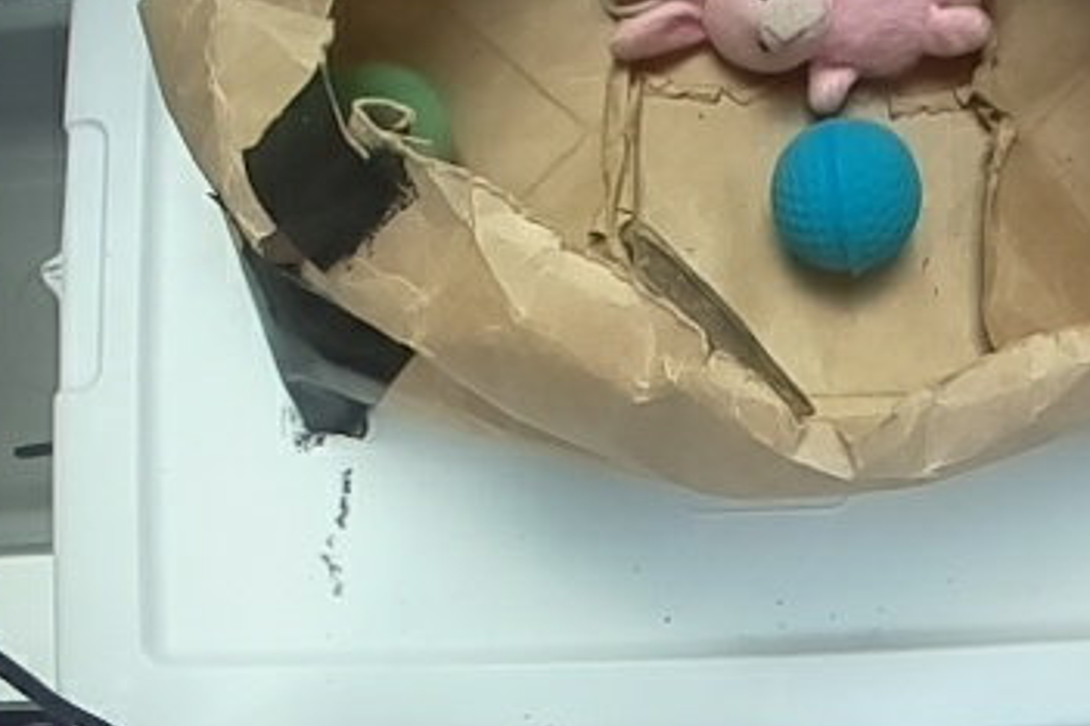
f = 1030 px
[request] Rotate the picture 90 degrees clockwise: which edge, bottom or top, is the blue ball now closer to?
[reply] Bottom.
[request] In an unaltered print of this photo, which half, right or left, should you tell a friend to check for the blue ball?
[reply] Right.
